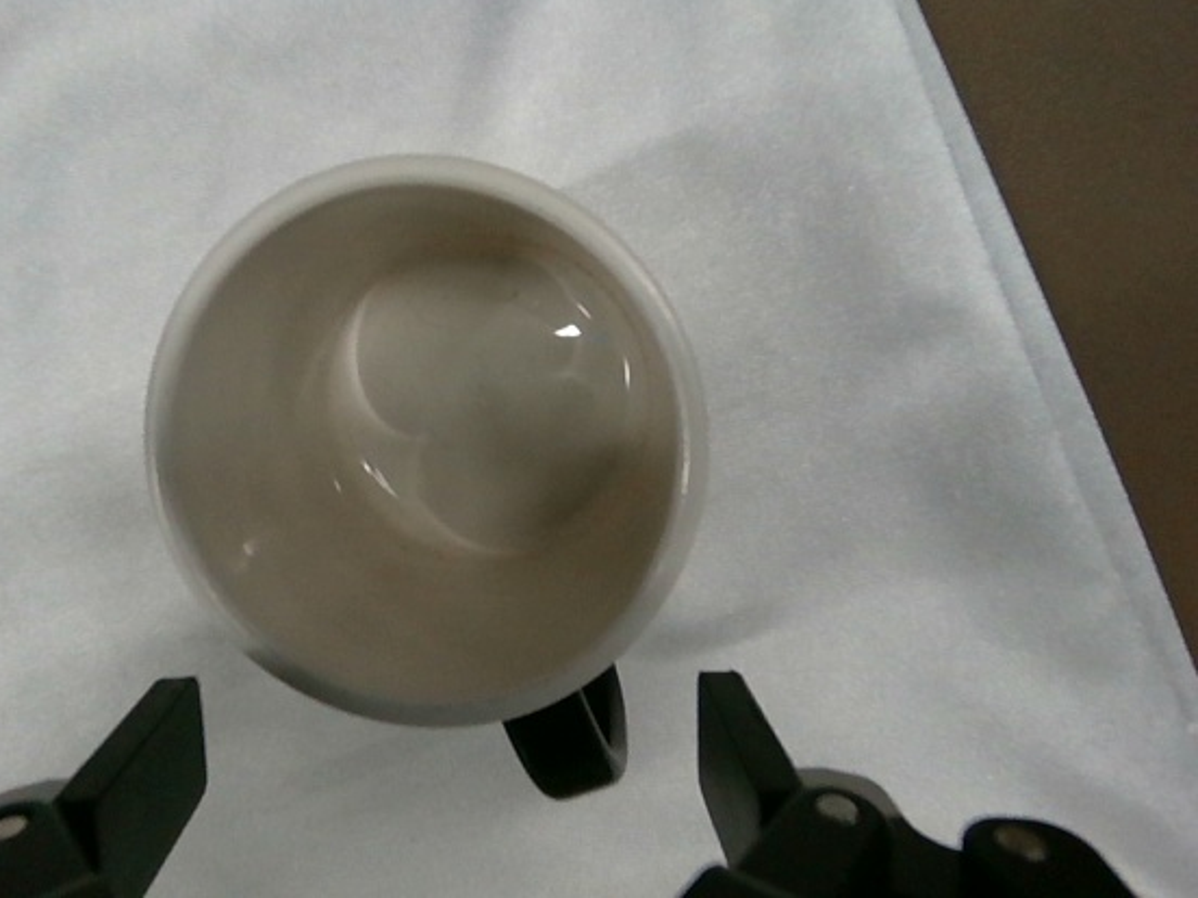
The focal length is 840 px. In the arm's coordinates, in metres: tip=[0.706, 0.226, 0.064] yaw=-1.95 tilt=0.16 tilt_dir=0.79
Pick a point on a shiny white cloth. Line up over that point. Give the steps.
Shiny white cloth: pixel (684, 42)
Going straight down, the gripper lands at: (453, 686)
Gap right in the image ≈ 0.048 m
Gap up in the image ≈ 0.140 m
Image right, in the arm's axes = (cos(yaw), sin(yaw)) = (cos(-1.95), sin(-1.95)) = (-0.370, -0.929)
Image up, in the arm's axes = (-sin(yaw), cos(yaw)) = (0.929, -0.370)
Move = gap right × image right + gap up × image up = 0.048 × (-0.370, -0.929) + 0.140 × (0.929, -0.370) = (0.112, -0.096) m
Target = tip + move = (0.706, 0.226) + (0.112, -0.096) = (0.818, 0.130) m
Distance to move = √(0.112² + (-0.096)²) = 0.148 m
Lined up before moving (within 0.02 m)? 0.148 ≥ 0.02, so no
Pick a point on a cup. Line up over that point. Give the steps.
Cup: pixel (428, 415)
Going straight down, the gripper lands at: (453, 686)
Gap right in the image ≈ -0.019 m
Gap up in the image ≈ 0.047 m
Image right, in the arm's axes = (cos(yaw), sin(yaw)) = (cos(-1.95), sin(-1.95)) = (-0.370, -0.929)
Image up, in the arm's axes = (-sin(yaw), cos(yaw)) = (0.929, -0.370)
Move = gap right × image right + gap up × image up = -0.019 × (-0.370, -0.929) + 0.047 × (0.929, -0.370) = (0.051, 0.000) m
Target = tip + move = (0.706, 0.226) + (0.051, 0.000) = (0.757, 0.226) m
Distance to move = √(0.051² + 0.000²) = 0.051 m
Lined up before moving (within 0.02 m)? 0.051 ≥ 0.02, so no
